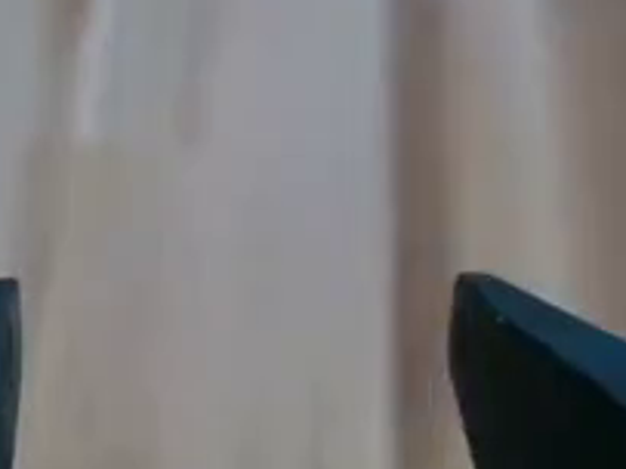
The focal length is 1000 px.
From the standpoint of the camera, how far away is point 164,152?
0.269 m

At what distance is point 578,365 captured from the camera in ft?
0.284

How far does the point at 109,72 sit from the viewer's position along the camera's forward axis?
0.278m

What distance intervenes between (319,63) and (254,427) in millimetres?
102

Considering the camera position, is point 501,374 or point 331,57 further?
point 331,57

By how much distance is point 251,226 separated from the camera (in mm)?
263

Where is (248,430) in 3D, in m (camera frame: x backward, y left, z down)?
(-0.244, 0.016, 0.046)

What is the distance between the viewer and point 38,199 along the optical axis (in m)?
0.263

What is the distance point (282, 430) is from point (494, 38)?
124mm

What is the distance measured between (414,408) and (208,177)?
0.079 meters

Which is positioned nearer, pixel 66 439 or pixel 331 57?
pixel 66 439

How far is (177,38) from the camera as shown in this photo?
0.927ft

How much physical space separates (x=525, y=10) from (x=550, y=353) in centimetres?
21.7

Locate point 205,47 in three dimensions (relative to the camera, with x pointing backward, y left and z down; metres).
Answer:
(-0.282, 0.031, -0.053)

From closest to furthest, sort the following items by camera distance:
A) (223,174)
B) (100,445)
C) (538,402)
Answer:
(538,402), (100,445), (223,174)

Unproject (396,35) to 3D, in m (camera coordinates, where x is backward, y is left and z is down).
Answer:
(-0.285, -0.023, -0.056)

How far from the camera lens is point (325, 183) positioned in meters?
0.268

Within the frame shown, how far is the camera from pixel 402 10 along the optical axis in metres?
0.288

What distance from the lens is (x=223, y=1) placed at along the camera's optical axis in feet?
0.943

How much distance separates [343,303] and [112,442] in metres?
0.066

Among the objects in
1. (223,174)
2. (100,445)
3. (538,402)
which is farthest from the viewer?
(223,174)

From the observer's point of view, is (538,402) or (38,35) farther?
(38,35)
